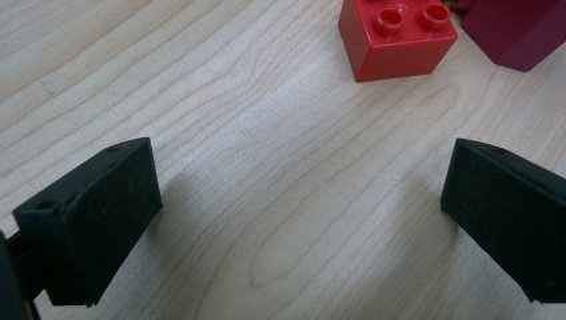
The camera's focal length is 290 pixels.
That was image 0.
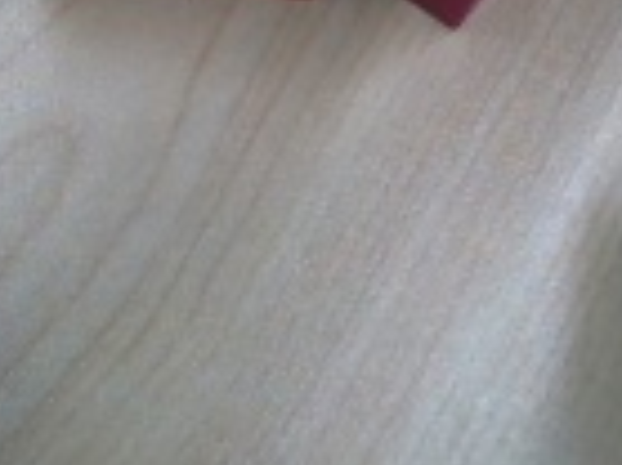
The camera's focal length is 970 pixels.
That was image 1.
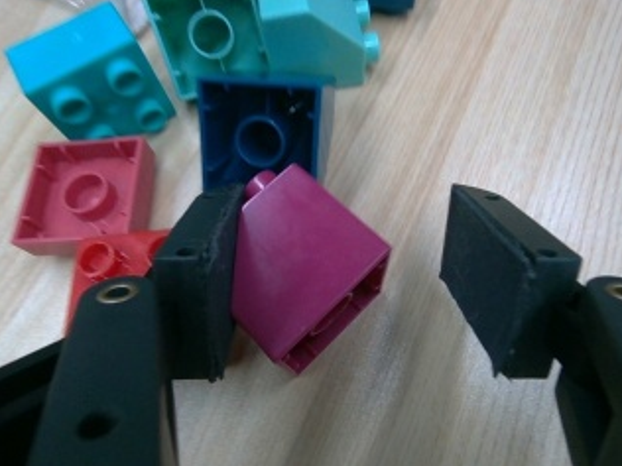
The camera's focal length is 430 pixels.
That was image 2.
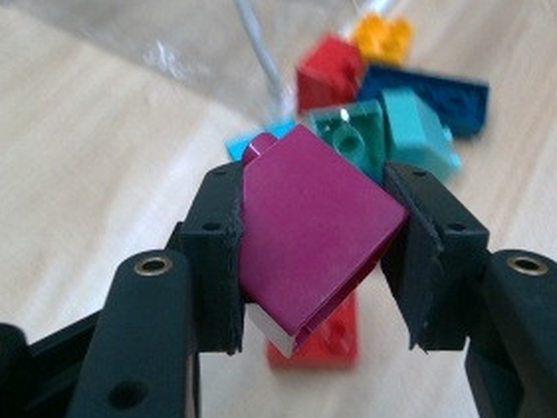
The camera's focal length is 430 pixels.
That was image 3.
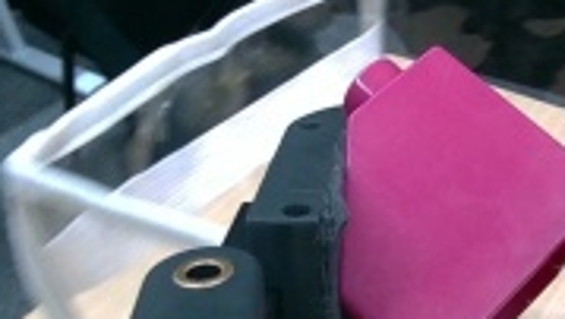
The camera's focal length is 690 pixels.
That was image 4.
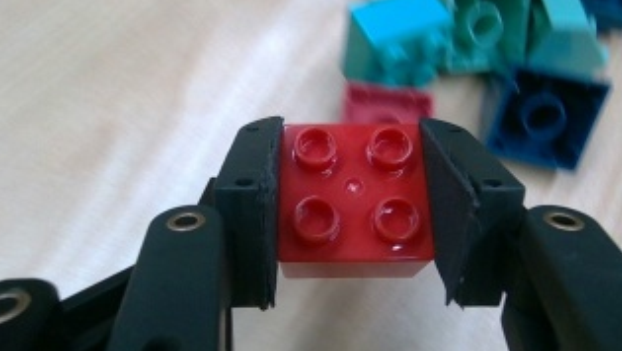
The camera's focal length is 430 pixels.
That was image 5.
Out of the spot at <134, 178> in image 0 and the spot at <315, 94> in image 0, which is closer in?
It's the spot at <134, 178> in image 0.

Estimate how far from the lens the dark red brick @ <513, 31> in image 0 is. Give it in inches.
4.2 inches from the camera.

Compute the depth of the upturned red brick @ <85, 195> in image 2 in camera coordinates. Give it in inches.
4.9 inches from the camera.

